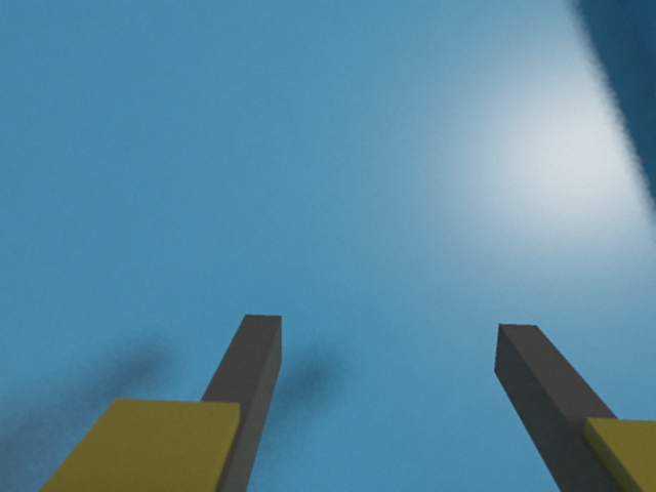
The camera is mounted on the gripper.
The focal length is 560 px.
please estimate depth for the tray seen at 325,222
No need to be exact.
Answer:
Approx. 0.18m
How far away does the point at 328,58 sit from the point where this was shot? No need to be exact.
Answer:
Approx. 0.18m
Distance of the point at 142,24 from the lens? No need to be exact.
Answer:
Approx. 0.18m
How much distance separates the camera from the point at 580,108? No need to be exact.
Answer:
Approx. 0.19m
